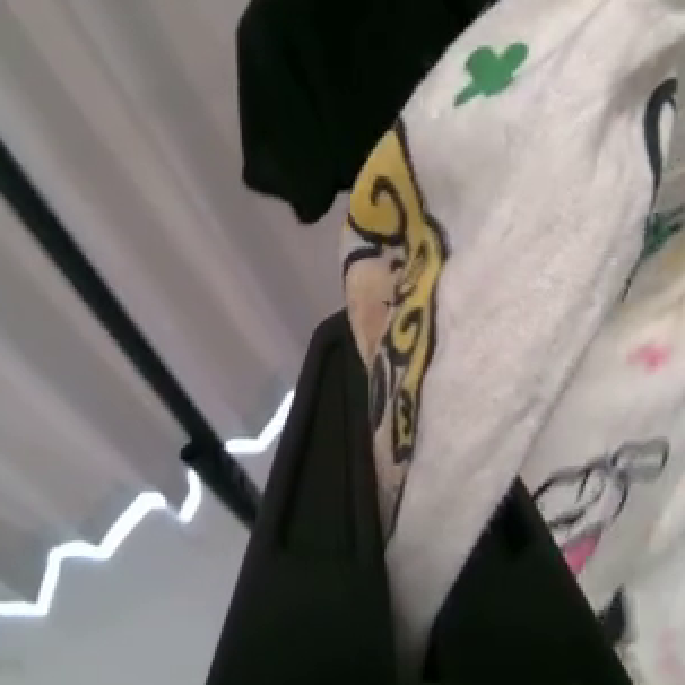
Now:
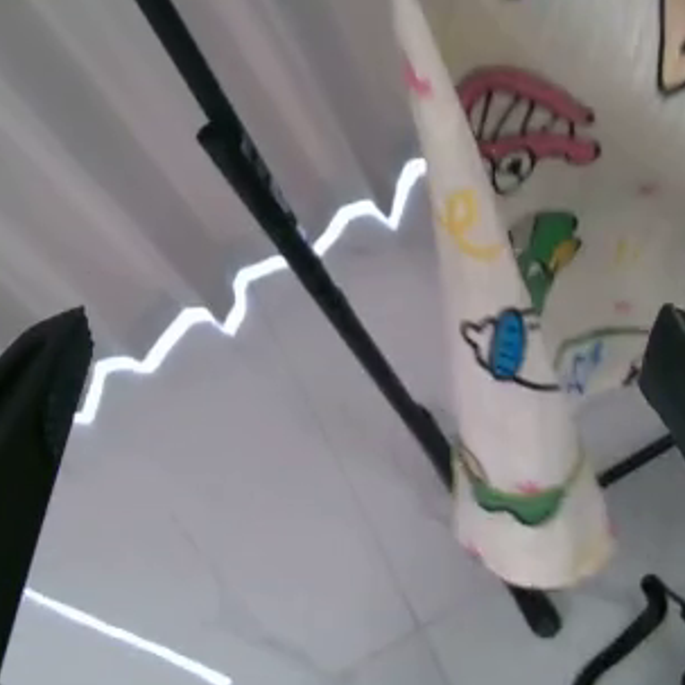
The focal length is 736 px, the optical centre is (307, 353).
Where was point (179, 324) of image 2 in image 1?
[136, 509]
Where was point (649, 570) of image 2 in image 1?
out of view
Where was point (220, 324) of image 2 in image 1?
[175, 510]
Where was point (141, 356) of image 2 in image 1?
[96, 540]
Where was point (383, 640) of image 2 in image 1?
out of view
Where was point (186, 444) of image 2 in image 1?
[144, 639]
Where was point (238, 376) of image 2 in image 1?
[195, 565]
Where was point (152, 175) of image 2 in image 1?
[110, 374]
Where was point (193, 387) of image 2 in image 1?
[150, 577]
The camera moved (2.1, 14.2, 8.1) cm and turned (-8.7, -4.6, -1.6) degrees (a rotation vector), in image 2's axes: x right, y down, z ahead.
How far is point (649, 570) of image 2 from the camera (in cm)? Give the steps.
Same point in image 1: out of view, so can't triangulate
Depth ≈ 93.1 cm
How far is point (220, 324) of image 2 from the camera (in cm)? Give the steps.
Same point in image 1: (175, 510)
Lens distortion: small
Corrected for the turn = (175, 510) rotated by (8.7, 4.6, 1.6) degrees = (235, 392)
Shift in y = 392 − 324 = 68 px
Pixels from centre = 392 − 353 = 39 px
Depth = (focal length × move down − pixels from centre × move ahead) ÷ shift = (736 × 14.2 − 39 × 8.1) ÷ 68 = (10451.2 − 315.9) ÷ 68 = 10135.3 ÷ 68 = 149.0 cm
